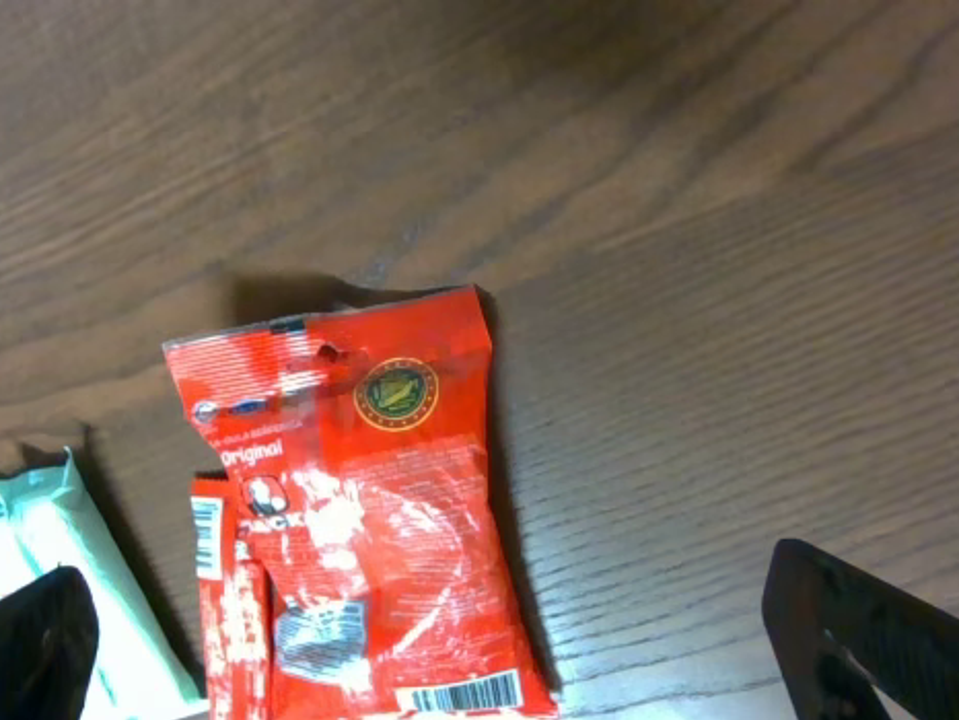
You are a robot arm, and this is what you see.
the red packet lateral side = Left
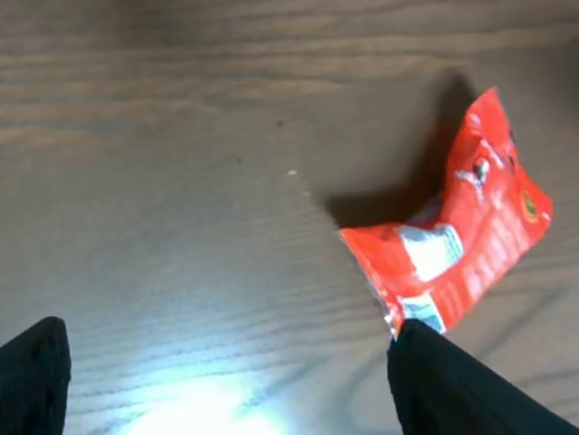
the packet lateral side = Right
